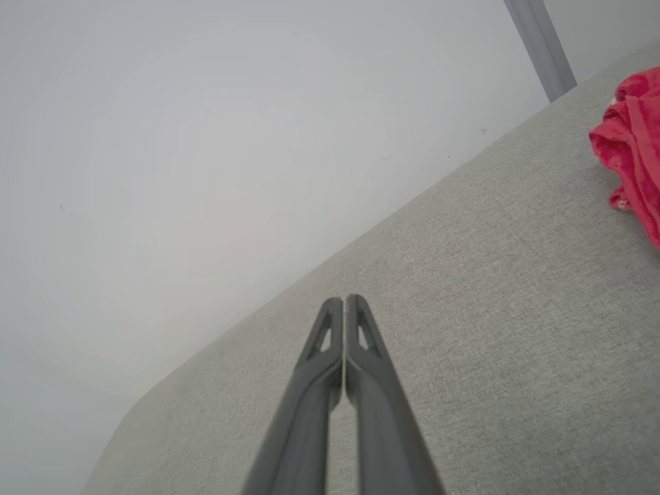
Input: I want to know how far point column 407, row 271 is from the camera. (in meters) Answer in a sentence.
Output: In this image, the depth of point column 407, row 271 is roughly 0.305 m.
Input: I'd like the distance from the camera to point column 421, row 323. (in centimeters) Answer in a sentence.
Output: From the lens, point column 421, row 323 is about 25.3 cm away.
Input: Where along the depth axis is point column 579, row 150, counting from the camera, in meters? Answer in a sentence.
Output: Point column 579, row 150 appears at a camera distance of 0.272 m.
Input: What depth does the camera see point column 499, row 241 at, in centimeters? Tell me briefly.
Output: Point column 499, row 241 is at a depth of 25.7 cm.
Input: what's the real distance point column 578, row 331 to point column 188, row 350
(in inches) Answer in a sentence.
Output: Point column 188, row 350 lies at a distance from point column 578, row 331 of about 24.5 in.
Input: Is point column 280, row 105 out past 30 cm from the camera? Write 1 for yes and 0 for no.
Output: 1
